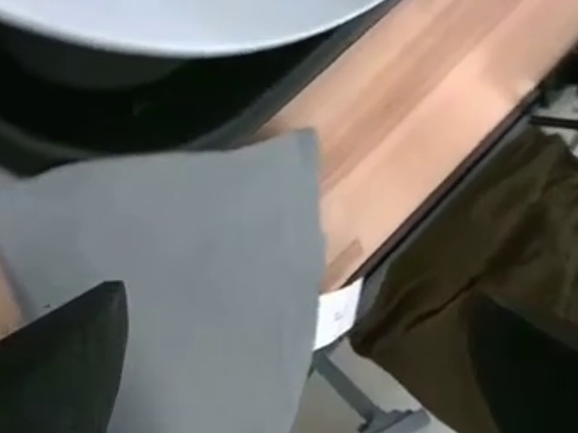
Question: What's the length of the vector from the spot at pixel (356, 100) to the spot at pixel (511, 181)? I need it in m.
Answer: Roughly 0.550 metres.

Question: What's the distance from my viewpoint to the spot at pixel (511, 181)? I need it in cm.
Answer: Looks like 72.6 centimetres.

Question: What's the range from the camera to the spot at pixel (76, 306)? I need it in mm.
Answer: That's 90 millimetres.

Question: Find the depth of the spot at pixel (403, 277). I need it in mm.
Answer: Close to 717 millimetres.

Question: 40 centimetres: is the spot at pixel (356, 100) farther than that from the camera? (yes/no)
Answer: No.

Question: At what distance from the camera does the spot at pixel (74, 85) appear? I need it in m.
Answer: It's roughly 0.148 metres from the lens.

